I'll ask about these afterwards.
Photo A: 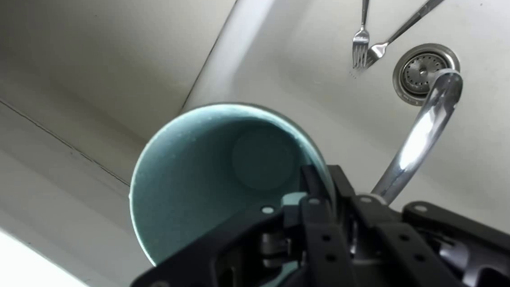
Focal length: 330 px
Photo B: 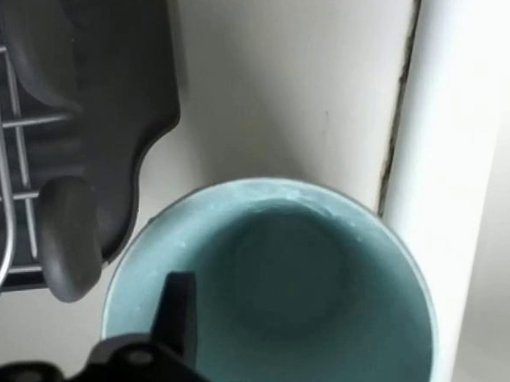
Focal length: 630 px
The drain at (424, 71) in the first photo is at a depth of 613 millimetres.
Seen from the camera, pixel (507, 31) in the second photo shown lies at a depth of 283 millimetres.
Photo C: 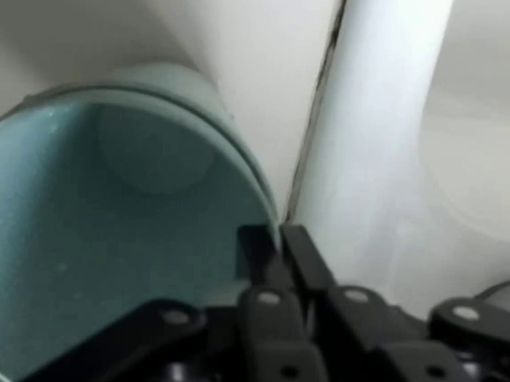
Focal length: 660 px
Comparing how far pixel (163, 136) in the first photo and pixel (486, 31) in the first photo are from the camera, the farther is pixel (486, 31) in the first photo.
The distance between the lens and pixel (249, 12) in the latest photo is 291 millimetres.
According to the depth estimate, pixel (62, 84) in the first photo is 568 millimetres from the camera.
